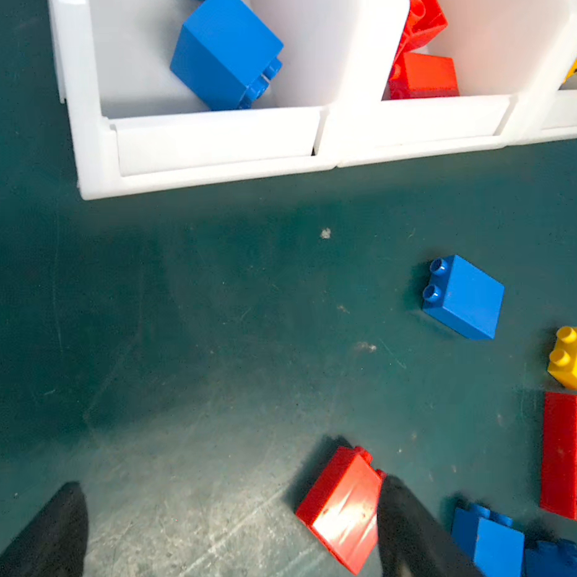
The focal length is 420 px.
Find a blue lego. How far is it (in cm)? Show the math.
Pixel: (227, 64)
Edges: (192, 90), (259, 20)
Size in the image = √((259 − 192)² + (90 − 20)²) = 97 px
Real size ≈ 4.3 cm
Depth = focal length × real size ÷ size in the image = 420 × 4.3 ÷ 97 = 18.6 cm
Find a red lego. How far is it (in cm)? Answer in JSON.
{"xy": [338, 510], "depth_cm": 18.9}
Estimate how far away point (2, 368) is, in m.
0.168
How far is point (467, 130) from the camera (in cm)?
22.3
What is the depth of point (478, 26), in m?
0.241
